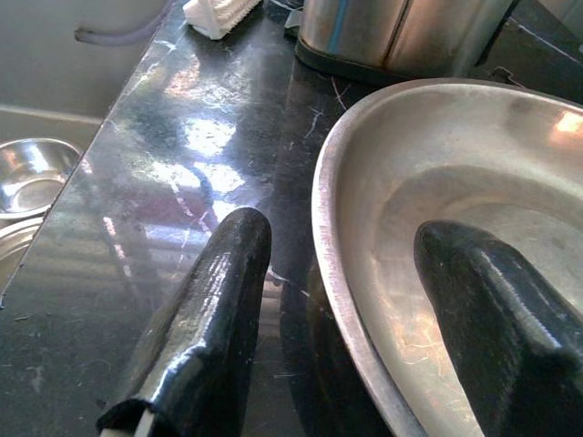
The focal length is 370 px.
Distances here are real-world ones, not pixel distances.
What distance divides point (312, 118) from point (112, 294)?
129 mm

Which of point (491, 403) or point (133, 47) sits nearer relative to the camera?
point (491, 403)

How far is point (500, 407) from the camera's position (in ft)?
0.207

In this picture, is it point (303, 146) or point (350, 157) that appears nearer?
point (350, 157)

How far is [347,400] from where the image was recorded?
104mm

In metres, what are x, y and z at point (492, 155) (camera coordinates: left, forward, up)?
(-0.096, 0.176, 0.028)

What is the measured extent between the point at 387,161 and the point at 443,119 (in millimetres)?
36

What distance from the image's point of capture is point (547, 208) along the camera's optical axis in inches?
6.75

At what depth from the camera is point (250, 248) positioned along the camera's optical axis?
78 millimetres

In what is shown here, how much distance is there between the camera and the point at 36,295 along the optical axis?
11.1 cm

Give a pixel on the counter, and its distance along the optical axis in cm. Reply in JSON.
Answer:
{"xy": [183, 182], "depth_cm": 15.1}

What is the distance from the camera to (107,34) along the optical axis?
1.294 ft

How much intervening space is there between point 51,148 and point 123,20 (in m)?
0.165

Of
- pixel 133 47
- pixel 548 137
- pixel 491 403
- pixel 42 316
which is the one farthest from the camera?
pixel 133 47

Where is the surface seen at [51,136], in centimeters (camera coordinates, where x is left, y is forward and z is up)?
(29.7, 45.0, 9.6)

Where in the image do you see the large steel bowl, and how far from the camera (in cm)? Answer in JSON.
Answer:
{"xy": [474, 201], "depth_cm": 16.9}

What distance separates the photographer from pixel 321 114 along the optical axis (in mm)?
199

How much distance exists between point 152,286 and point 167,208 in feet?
0.111

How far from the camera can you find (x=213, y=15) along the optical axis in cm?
22.0
